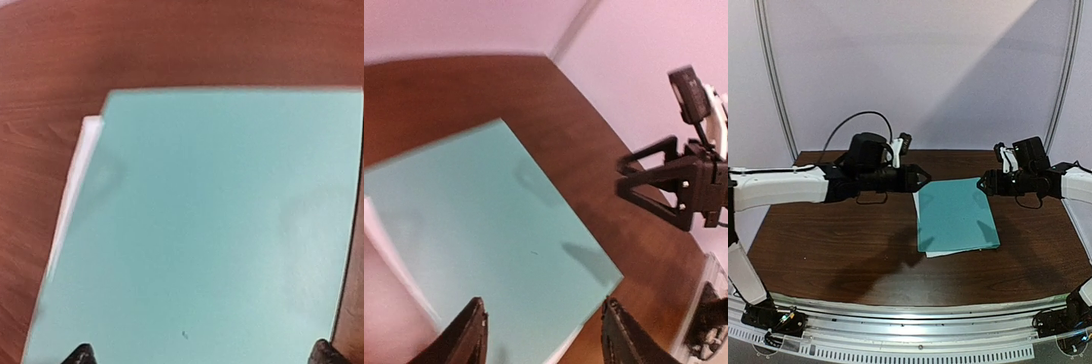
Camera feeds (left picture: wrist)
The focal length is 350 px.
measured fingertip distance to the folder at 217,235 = 6.3in
